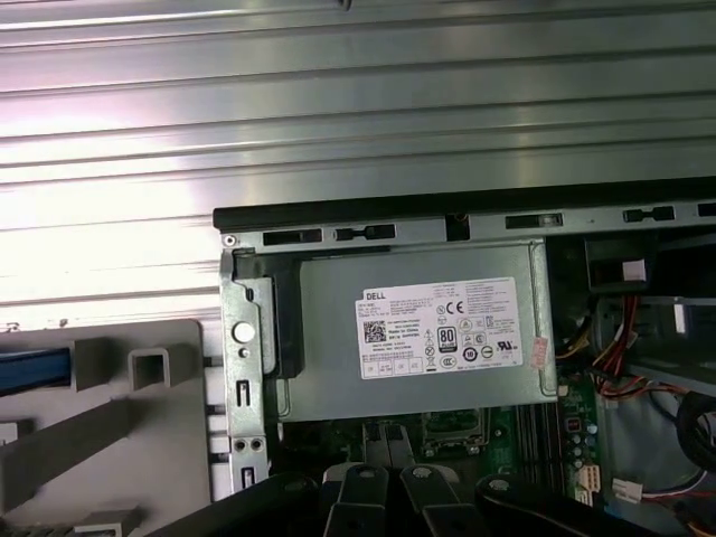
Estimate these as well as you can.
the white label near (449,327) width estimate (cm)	4
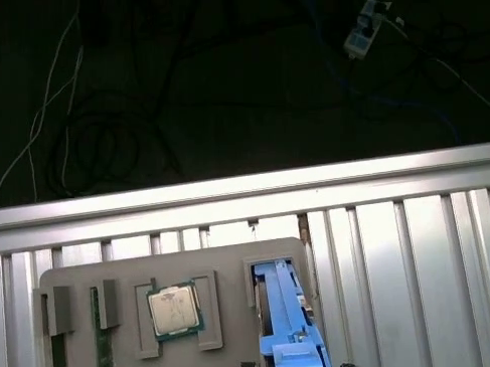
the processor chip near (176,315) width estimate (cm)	4
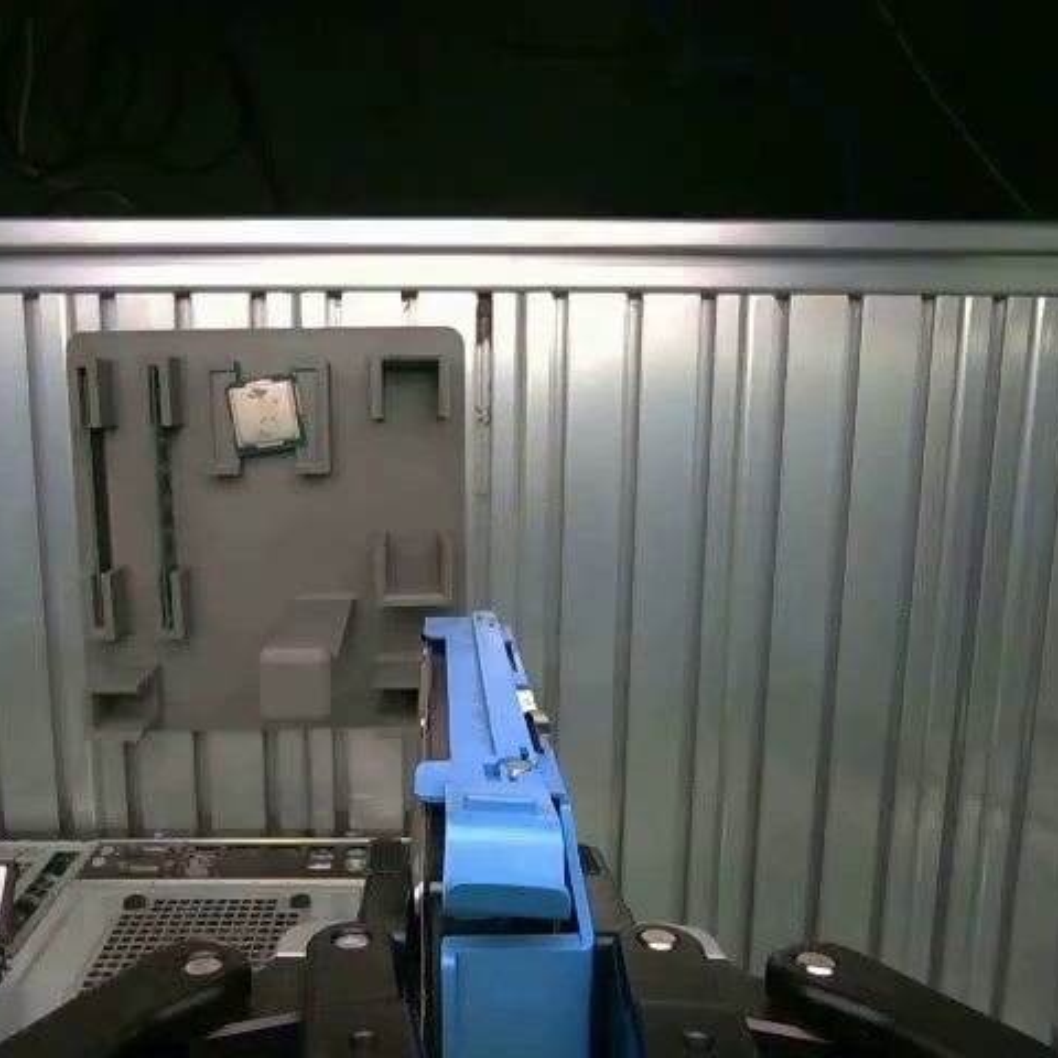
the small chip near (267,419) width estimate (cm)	3
